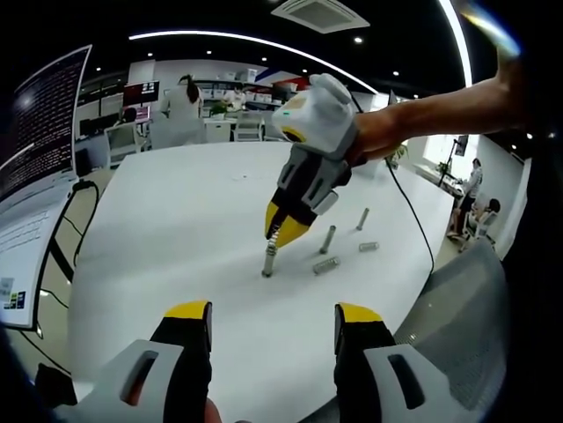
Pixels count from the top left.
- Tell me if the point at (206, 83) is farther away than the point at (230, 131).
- Yes
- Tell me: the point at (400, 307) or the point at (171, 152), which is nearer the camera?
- The point at (400, 307)
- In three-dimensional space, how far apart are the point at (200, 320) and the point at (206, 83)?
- 5.95 m
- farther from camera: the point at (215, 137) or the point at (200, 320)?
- The point at (215, 137)
